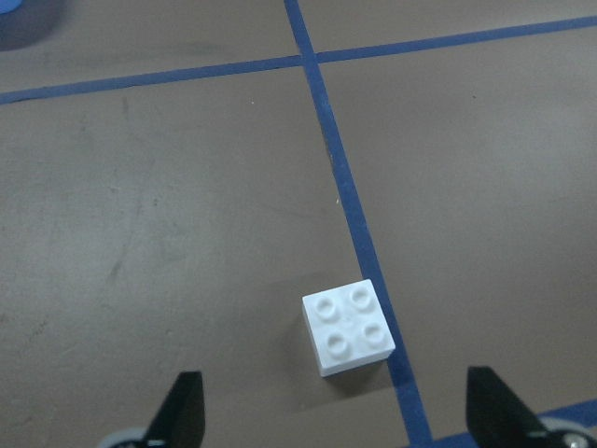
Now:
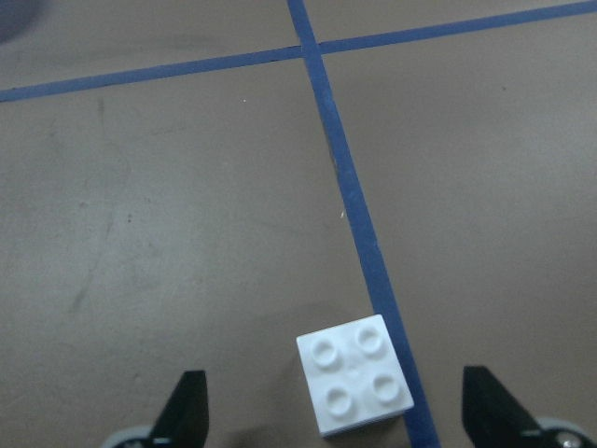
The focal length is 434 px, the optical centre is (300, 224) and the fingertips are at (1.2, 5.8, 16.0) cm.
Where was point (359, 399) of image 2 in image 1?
[353, 342]
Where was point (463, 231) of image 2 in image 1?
[436, 216]
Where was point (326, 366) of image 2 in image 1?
[326, 318]
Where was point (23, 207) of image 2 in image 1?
[61, 192]
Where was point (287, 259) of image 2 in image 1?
[292, 237]
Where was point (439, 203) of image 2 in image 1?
[418, 192]
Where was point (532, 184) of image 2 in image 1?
[494, 178]
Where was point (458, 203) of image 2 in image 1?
[433, 193]
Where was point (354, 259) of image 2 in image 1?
[347, 237]
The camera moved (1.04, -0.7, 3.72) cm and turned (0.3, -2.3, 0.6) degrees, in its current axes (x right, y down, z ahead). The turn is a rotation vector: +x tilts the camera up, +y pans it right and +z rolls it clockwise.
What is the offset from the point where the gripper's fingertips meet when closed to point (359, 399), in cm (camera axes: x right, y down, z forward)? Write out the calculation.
Match in image 1: (353, 342)
Lens distortion: small
Corrected for the turn = (353, 342) rotated by (-0.3, 2.3, -0.6) degrees = (372, 344)
Disparity in y = 344 − 399 = -55 px
Pixels from centre = 344 − 224 = 120 px
Depth = (focal length × move down − pixels from centre × move ahead) ÷ disparity = (434 × (-0.7) − 120 × 3.72) ÷ (-55) = (-303.8 − 446.4) ÷ (-55) = -750.2 ÷ (-55) = 13.6 cm
Right of the camera = (x − centre x) × depth ÷ focal length = (359 − 300) × 13.6 ÷ 434 = 1.8 cm
Down from the camera = (y − centre y) × depth ÷ focal length = (399 − 224) × 13.6 ÷ 434 = 5.5 cm
Offset = (right, down, depth) − fingertips = (1.8, 5.5, 13.6) − (1.2, 5.8, 16.0) = (0.6, -0.3, -2.4) cm
Between the fingers? yes
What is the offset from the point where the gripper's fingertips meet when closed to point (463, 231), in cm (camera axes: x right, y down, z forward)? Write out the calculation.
Match in image 1: (436, 216)
Lens distortion: small
Corrected for the turn = (436, 216) rotated by (-0.3, 2.3, -0.6) degrees = (455, 217)
Disparity in y = 217 − 231 = -14 px
Pixels from centre = 217 − 224 = -7 px
Depth = (focal length × move down − pixels from centre × move ahead) ÷ disparity = (434 × (-0.7) − (-7) × 3.72) ÷ (-14) = (-303.8 − (-26.04)) ÷ (-14) = -277.76 ÷ (-14) = 19.8 cm
Right of the camera = (x − centre x) × depth ÷ focal length = (463 − 300) × 19.8 ÷ 434 = 7.4 cm
Down from the camera = (y − centre y) × depth ÷ focal length = (231 − 224) × 19.8 ÷ 434 = 0.3 cm
Offset = (right, down, depth) − fingertips = (7.4, 0.3, 19.8) − (1.2, 5.8, 16.0) = (6.2, -5.5, 3.8) cm
Between the fingers? no
